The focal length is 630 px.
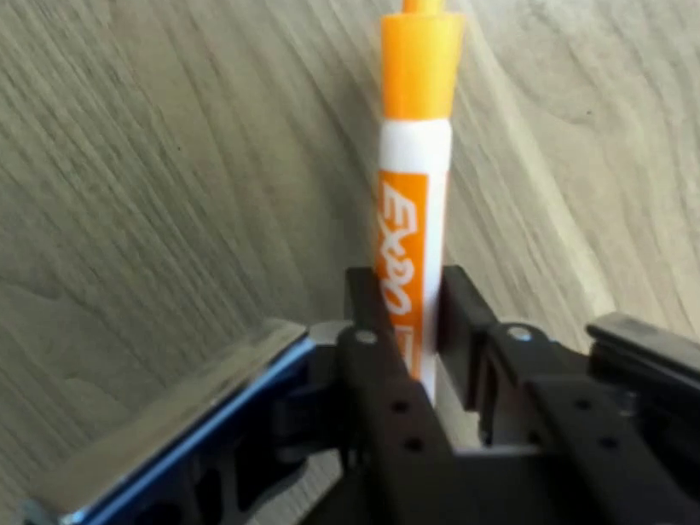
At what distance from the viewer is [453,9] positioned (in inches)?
7.52

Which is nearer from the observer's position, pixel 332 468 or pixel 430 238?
pixel 430 238

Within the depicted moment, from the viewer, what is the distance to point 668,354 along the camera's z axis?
0.124 meters

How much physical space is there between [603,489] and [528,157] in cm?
14.3

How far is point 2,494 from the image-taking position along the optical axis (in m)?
0.233

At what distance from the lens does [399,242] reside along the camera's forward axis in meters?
0.162

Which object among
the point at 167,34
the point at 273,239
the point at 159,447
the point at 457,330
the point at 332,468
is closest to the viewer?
the point at 159,447

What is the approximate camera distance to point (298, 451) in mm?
123

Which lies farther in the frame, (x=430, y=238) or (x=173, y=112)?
(x=173, y=112)

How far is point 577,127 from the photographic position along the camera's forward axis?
20.5 centimetres

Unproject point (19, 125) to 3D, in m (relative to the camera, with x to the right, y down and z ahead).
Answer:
(-0.105, -0.044, 0.192)

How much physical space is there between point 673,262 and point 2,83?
22.8cm

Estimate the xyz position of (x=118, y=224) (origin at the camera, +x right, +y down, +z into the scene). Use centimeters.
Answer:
(-7.8, -1.3, 20.4)

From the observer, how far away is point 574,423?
0.097m

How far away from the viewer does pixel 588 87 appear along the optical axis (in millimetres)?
201

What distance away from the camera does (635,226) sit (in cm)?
21.7

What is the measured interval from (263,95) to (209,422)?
12.4 cm

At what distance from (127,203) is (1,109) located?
0.048 metres

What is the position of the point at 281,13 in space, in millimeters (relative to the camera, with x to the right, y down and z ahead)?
(-21, -76, 188)

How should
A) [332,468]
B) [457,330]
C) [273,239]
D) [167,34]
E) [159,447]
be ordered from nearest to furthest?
[159,447], [457,330], [167,34], [273,239], [332,468]

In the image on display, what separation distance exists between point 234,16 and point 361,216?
0.244ft
